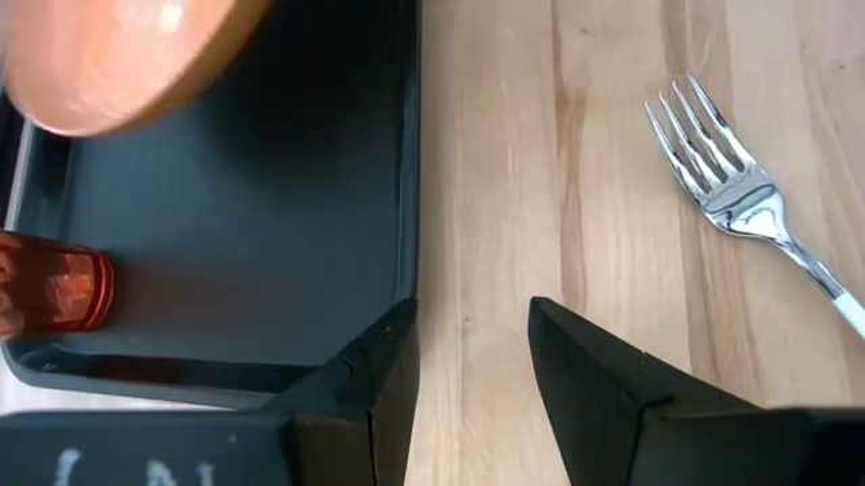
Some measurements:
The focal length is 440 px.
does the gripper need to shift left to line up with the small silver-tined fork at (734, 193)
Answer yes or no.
no

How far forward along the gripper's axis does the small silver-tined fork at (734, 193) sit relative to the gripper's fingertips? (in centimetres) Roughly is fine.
Close to 7 cm.

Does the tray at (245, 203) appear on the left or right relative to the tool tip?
Looks like left.

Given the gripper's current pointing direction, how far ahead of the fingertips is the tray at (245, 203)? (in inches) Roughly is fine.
I'd say 7 in.

